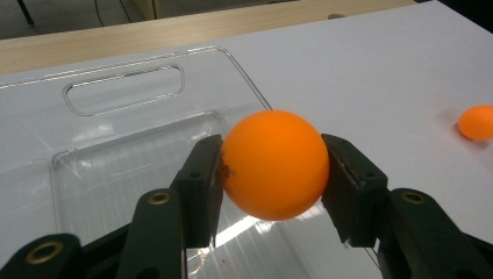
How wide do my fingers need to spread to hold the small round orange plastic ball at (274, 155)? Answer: 0.033 m
